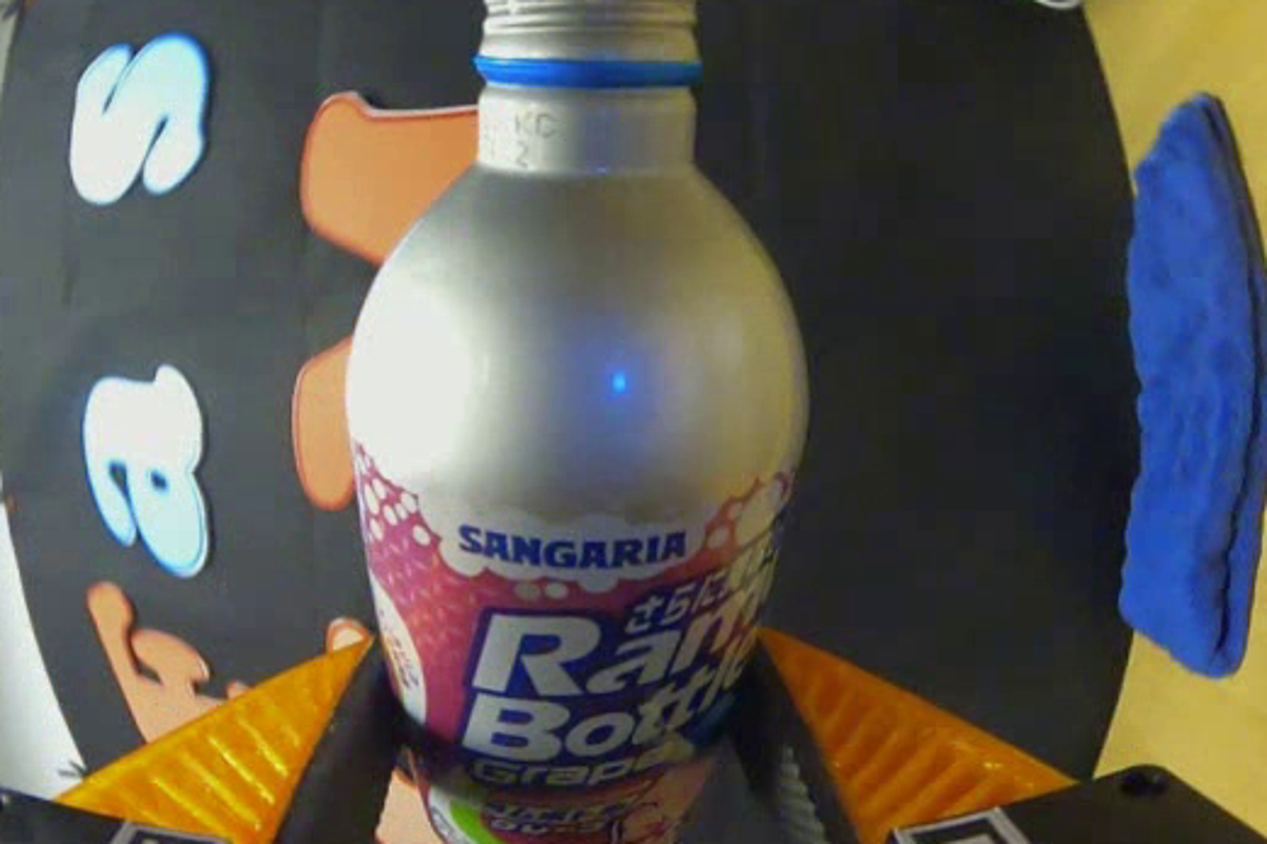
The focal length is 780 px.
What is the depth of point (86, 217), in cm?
70.8
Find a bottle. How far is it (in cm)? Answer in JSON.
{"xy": [575, 397], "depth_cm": 7.6}
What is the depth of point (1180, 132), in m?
0.298
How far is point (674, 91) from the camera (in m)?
0.084
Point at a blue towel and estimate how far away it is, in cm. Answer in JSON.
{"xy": [1200, 280], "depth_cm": 30.4}
